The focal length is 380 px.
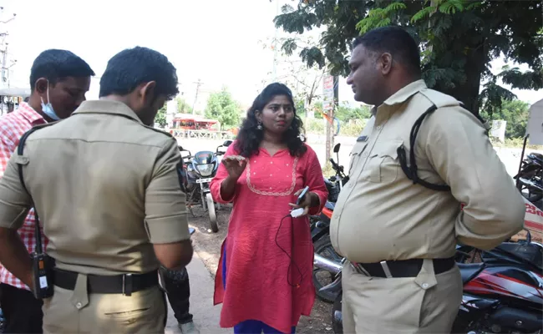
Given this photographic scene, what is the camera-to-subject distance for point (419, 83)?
154 cm

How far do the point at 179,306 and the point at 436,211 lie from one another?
229cm

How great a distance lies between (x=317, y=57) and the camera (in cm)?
561

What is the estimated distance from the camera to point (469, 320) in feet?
7.49

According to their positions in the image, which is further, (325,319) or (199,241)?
(199,241)

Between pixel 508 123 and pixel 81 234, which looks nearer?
pixel 81 234

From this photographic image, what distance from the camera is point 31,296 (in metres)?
1.76

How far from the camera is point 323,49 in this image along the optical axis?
230 inches

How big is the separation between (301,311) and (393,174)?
1.26 meters

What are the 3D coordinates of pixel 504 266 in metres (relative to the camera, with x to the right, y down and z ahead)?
(1.46, 0.62, 2.39)

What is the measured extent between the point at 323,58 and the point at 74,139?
4.92 m

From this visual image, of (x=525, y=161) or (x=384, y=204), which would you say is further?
(x=525, y=161)

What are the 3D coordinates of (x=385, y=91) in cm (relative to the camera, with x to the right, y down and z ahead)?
(48, -32, 161)

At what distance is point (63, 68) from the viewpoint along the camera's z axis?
5.88 ft

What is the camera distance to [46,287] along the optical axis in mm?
1369

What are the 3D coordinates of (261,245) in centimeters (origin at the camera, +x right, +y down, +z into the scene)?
(-6, 46, 221)

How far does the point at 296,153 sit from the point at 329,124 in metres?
7.95

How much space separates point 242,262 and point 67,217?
1.13 meters

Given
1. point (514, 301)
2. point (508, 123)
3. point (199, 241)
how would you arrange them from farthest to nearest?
point (508, 123), point (199, 241), point (514, 301)

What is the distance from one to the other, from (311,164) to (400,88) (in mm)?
901

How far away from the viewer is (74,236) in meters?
1.29

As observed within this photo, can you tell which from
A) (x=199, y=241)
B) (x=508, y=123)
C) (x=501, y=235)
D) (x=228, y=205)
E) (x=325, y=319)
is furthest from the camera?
(x=508, y=123)

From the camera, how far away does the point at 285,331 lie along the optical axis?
2.18m
